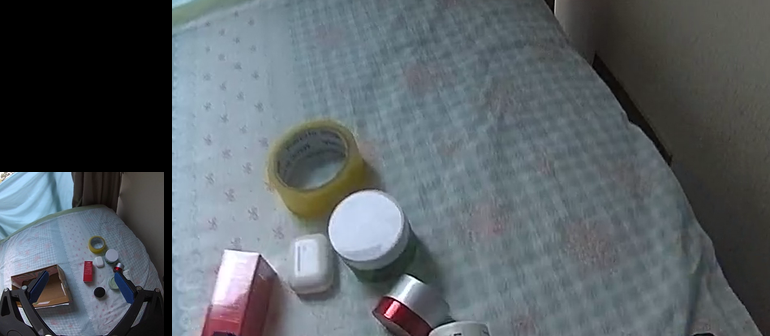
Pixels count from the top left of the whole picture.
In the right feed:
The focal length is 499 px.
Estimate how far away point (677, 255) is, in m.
0.436
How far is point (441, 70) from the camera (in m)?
0.587
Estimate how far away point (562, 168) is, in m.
0.501
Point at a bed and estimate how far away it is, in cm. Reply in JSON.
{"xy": [541, 170], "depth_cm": 50.1}
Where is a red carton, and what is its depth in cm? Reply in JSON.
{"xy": [240, 300], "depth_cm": 40.5}
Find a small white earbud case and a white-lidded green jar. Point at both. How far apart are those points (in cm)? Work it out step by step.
Small white earbud case: pixel (310, 263), depth ≈ 44.8 cm
White-lidded green jar: pixel (371, 238), depth ≈ 41.8 cm
Gap across the image ≈ 7.0 cm
Depth gap = 44.8 − 41.8 = 3.0 cm
Distance = √(gap across the image² + depth gap²) = √(7.0² + 3.0²) = 7.6 cm
